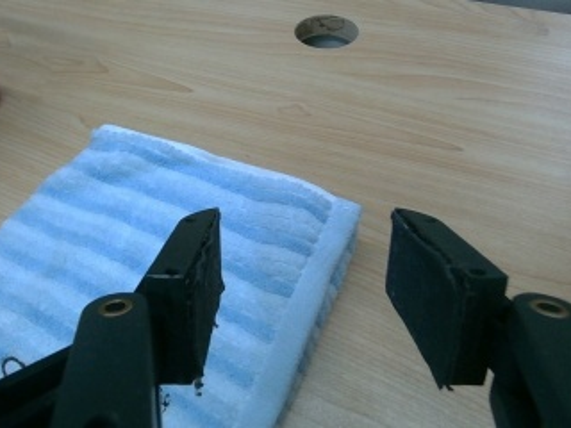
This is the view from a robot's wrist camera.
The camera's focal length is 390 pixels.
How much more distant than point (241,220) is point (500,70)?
3.6 in.
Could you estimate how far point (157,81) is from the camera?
10.5 in.
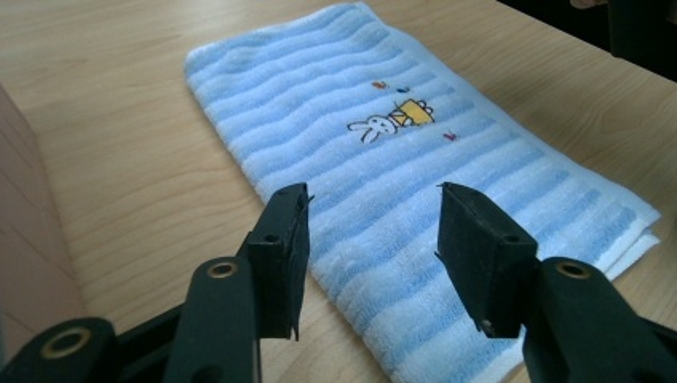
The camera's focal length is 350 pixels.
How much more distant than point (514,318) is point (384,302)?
2.8 in.
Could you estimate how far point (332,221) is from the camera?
6.5 in.
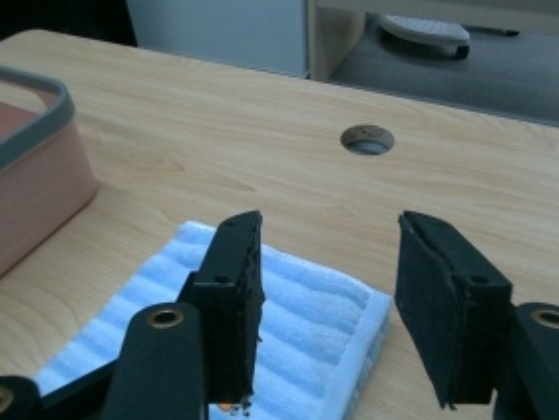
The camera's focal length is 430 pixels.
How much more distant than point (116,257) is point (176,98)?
6.3 in.
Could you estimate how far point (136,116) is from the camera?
17.6 in.
